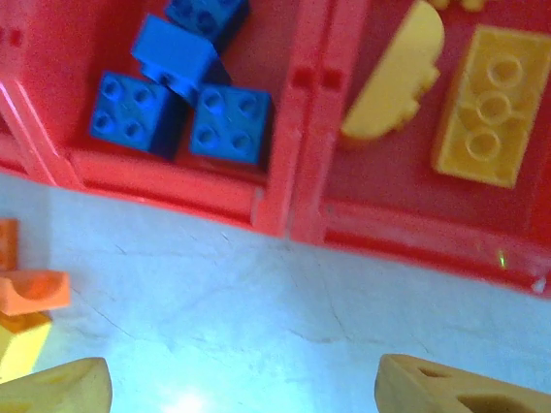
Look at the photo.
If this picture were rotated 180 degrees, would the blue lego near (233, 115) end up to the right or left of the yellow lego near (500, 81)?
Right
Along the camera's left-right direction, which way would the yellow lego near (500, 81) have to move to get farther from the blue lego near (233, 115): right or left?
Right
